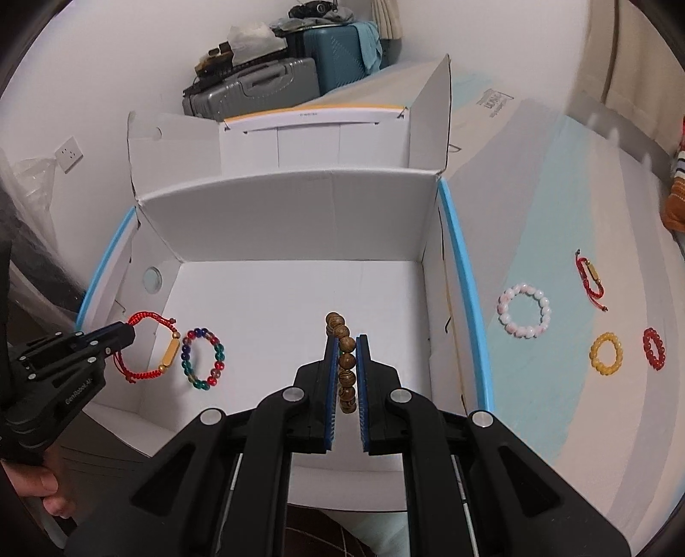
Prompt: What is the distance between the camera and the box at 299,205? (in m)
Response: 0.241 m

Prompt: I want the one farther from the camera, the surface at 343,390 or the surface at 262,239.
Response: the surface at 262,239

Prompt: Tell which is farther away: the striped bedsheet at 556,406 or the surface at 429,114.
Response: the surface at 429,114

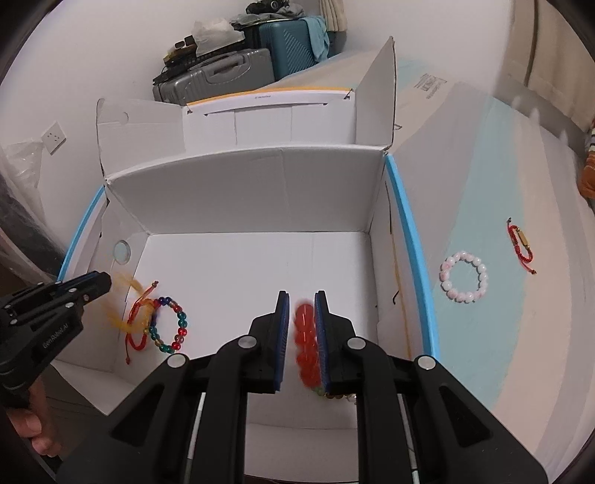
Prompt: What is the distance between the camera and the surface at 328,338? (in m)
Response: 0.079 m

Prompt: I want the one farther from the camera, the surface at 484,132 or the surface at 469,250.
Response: the surface at 484,132

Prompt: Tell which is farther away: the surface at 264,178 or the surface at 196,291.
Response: the surface at 196,291

